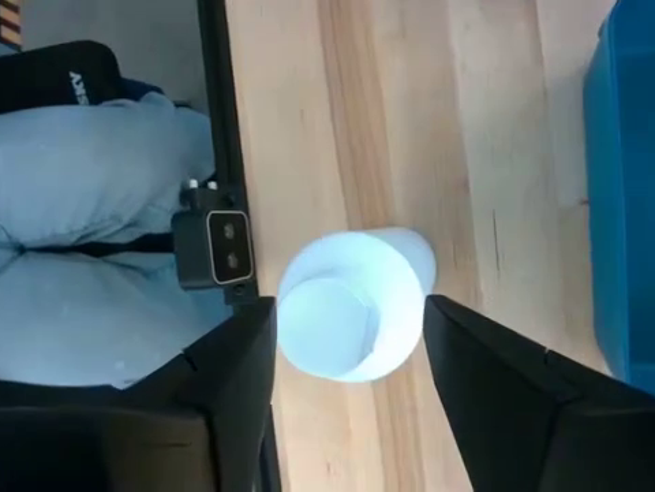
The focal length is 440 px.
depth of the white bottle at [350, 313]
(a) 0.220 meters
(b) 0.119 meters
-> (b)
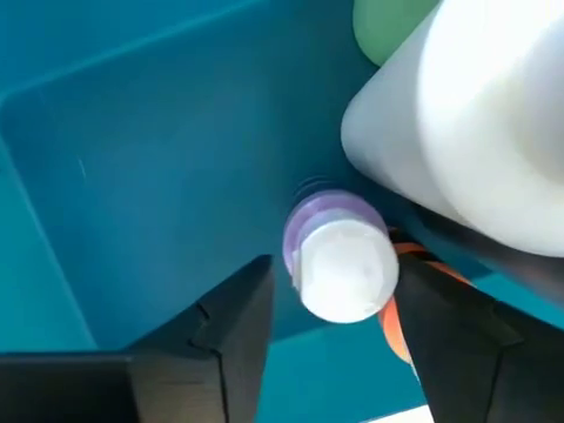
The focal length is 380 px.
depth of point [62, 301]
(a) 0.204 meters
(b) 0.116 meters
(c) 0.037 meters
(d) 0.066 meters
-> (a)
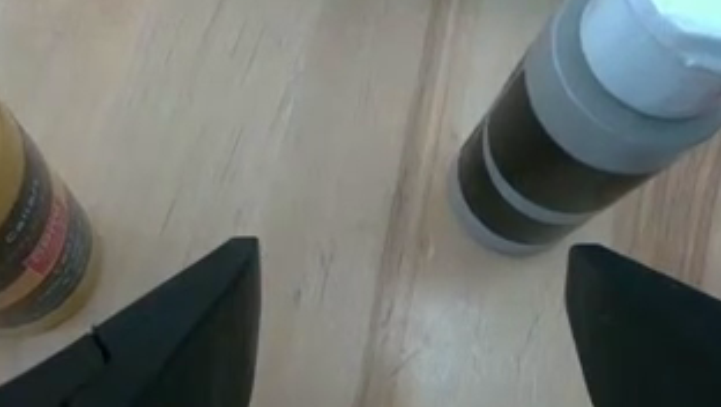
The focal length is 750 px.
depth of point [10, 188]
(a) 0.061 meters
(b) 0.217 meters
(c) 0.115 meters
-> (c)
